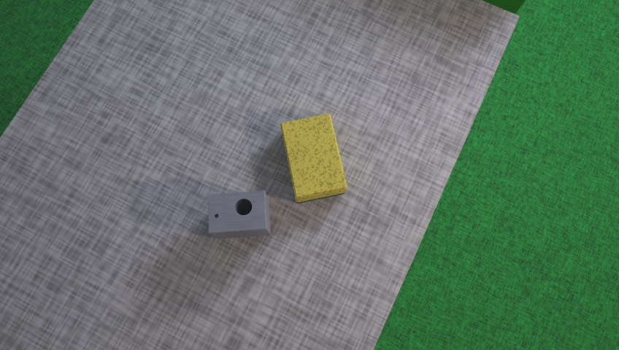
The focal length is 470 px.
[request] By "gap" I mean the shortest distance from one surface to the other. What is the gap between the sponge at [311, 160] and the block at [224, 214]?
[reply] 3.3 centimeters
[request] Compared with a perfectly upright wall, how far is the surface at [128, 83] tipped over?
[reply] 90°
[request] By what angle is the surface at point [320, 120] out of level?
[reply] 1°
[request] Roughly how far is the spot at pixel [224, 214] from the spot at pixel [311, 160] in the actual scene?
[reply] 12.3 centimeters
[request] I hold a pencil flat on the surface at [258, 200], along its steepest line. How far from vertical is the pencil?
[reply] 90°
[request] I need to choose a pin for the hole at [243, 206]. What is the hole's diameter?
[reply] 1.9 centimeters
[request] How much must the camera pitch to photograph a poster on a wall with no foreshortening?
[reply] 76°
